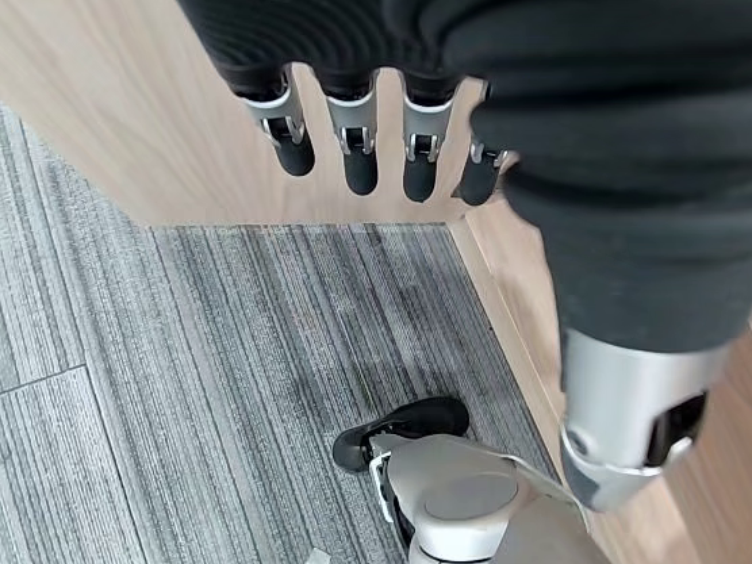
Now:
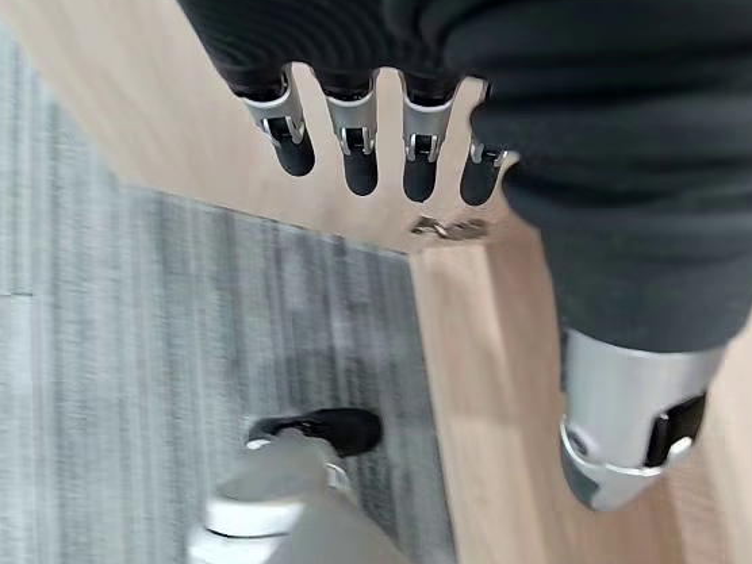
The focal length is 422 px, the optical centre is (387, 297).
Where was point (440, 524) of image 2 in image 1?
hidden
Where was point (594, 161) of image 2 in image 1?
on the gripper
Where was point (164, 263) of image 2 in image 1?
[203, 298]
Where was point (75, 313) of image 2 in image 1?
[130, 372]
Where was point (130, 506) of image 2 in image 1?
[238, 552]
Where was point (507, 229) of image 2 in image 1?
hidden
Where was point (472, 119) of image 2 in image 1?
on the gripper
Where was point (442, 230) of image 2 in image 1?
hidden
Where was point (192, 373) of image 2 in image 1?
[262, 403]
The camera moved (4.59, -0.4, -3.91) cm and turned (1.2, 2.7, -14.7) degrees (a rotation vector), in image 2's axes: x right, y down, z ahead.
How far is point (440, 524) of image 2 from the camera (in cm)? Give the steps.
Match in image 1: hidden, so can't triangulate
Estimated depth ~ 61.1 cm
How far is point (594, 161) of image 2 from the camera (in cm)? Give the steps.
Match in image 1: it moves with the camera, so can't triangulate
Estimated depth ~ 5.7 cm
